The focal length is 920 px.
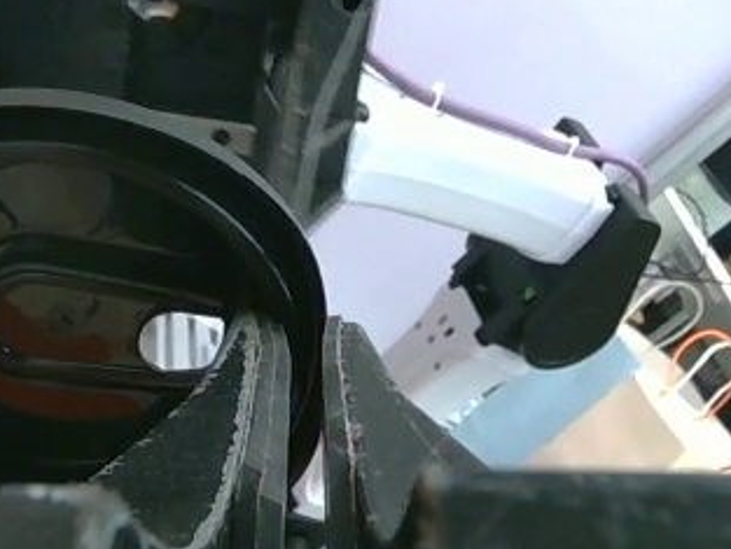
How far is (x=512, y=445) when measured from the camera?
1.057 metres

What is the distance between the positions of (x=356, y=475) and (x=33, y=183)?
0.076 m

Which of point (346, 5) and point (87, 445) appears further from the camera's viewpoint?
point (346, 5)

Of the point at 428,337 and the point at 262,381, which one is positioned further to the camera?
the point at 428,337

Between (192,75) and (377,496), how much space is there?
0.236 metres

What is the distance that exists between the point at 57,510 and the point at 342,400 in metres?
0.071

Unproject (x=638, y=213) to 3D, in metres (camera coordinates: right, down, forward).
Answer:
(0.148, -0.034, 0.505)

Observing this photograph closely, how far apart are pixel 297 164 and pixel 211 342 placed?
0.375 feet

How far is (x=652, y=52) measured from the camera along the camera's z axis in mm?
864

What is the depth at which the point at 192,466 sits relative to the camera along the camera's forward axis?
85mm

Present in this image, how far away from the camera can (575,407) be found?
102.0cm

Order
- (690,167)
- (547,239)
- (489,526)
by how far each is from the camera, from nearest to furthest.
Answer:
(489,526) < (547,239) < (690,167)

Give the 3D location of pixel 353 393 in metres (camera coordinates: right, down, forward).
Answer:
(-0.001, 0.013, 0.106)

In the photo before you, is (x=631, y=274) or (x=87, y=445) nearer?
(x=87, y=445)

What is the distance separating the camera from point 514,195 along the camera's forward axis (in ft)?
1.583

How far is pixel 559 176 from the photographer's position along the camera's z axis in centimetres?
49.1

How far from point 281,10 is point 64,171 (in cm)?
16.0

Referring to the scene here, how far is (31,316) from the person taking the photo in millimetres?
144

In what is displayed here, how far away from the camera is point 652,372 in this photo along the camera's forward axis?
1070 millimetres

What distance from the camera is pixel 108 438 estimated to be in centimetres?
15.7

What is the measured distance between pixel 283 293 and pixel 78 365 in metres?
0.038

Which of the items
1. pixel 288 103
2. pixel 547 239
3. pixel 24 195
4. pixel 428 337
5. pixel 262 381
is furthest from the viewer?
pixel 428 337

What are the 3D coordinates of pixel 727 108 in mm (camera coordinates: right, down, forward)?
(354, -163, 904)
